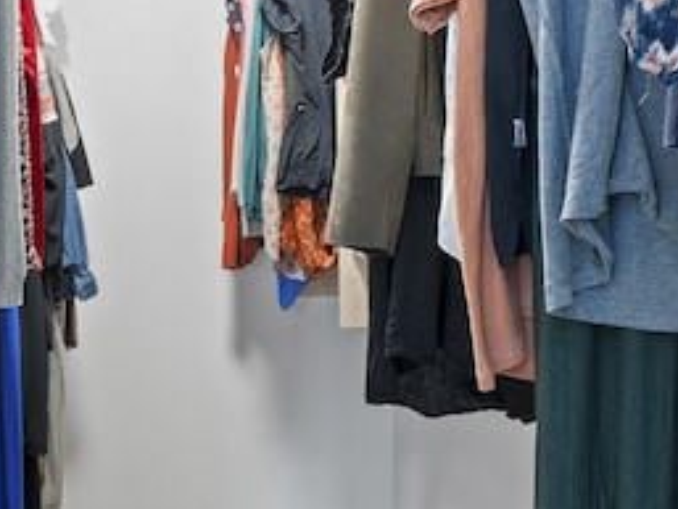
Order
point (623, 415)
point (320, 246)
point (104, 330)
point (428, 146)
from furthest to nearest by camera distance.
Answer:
point (104, 330) → point (320, 246) → point (428, 146) → point (623, 415)

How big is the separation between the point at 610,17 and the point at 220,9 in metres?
1.67

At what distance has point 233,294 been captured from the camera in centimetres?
227

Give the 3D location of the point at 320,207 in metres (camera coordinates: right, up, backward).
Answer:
(-0.05, 0.11, -1.63)

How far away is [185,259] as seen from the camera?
87.4 inches

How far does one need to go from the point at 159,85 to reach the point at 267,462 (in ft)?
3.98

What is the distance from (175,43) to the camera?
213cm

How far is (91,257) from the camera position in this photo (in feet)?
7.04

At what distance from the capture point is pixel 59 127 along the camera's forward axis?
1424 mm

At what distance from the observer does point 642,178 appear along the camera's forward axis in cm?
71

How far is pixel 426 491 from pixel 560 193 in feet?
5.47

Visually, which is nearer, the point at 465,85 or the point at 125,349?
the point at 465,85

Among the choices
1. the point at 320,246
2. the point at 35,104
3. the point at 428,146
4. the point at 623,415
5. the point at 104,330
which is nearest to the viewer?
the point at 623,415

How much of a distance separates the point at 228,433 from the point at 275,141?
1.06 meters

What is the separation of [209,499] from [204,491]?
0.10ft

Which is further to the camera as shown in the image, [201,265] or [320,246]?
[201,265]

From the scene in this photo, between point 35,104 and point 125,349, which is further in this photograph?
point 125,349

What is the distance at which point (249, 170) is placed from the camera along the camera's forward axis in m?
1.82

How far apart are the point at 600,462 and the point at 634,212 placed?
276 mm

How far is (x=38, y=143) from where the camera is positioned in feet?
3.70

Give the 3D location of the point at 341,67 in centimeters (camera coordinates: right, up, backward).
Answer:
(0, 31, -118)

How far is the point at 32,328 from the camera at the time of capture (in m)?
1.41

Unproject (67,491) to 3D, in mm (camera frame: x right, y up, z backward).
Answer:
(-804, -689, -2180)
